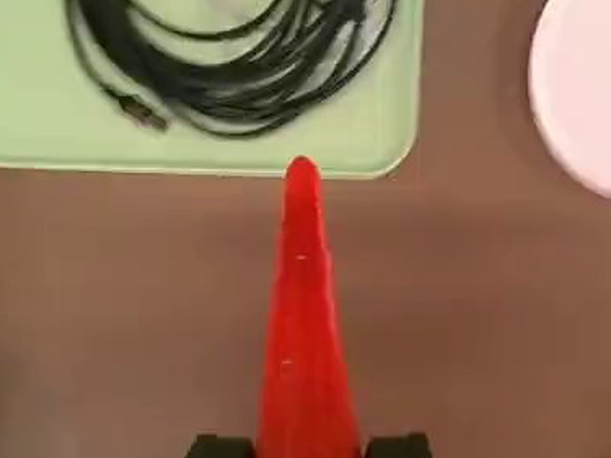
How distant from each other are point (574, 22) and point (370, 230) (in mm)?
198

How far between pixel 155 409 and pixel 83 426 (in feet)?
0.18

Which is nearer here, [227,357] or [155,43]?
[155,43]

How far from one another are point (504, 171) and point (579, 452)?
0.24 m

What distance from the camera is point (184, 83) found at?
16.80 inches

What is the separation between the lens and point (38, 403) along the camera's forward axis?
47.9 centimetres

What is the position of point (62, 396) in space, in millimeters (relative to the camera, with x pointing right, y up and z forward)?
(-181, -126, 478)

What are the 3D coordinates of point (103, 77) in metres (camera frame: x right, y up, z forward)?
(-0.134, 0.101, 0.436)

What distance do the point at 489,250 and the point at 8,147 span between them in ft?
1.13

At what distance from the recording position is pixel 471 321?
0.47 metres

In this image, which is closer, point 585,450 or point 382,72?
point 382,72

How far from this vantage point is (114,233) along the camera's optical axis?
0.46 m

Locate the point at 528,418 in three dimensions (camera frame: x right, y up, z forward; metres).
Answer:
(0.177, -0.150, 0.481)

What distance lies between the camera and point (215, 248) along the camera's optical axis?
45.7cm

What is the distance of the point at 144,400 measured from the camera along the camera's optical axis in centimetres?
47.9

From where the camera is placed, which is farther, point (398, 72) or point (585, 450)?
point (585, 450)

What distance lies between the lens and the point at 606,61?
427 mm

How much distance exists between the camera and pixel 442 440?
19.06 inches

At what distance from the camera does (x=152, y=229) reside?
45.5cm

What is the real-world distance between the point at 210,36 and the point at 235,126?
0.06 meters

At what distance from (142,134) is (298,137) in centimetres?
10.6
